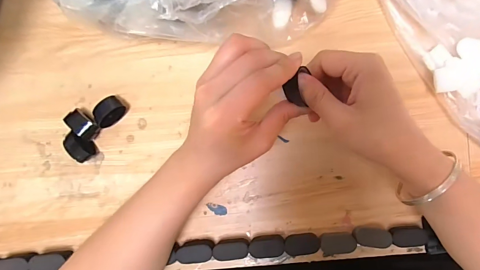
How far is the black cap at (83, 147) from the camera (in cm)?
30.9
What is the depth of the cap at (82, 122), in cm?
30.8
